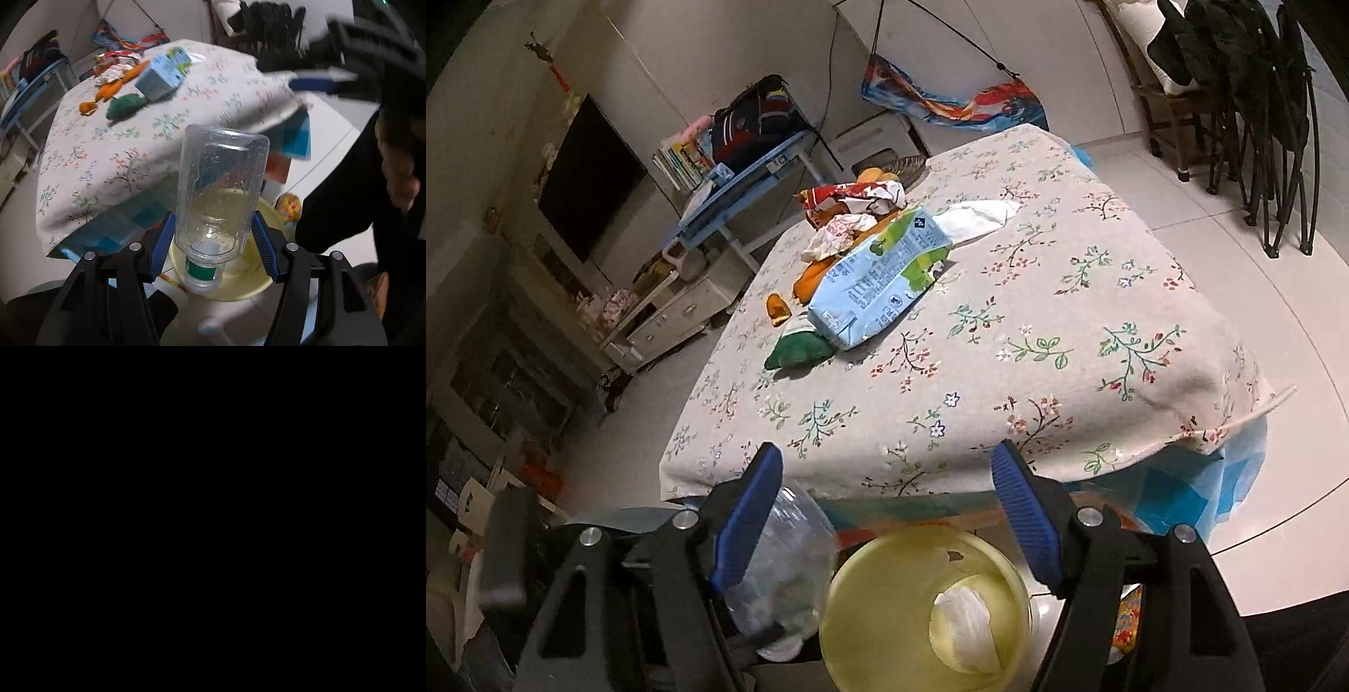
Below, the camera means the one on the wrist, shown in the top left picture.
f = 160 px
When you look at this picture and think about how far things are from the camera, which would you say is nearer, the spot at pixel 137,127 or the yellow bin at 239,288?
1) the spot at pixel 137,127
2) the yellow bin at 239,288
1) the spot at pixel 137,127

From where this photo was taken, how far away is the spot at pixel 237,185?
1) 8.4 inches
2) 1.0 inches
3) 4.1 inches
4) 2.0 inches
3) 4.1 inches

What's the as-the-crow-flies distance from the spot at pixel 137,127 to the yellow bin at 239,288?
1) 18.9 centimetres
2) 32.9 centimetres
2) 32.9 centimetres

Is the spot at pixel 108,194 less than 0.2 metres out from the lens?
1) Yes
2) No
1) Yes

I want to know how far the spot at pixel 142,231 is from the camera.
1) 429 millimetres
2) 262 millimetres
2) 262 millimetres

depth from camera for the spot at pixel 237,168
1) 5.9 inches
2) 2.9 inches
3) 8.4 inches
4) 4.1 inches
4) 4.1 inches

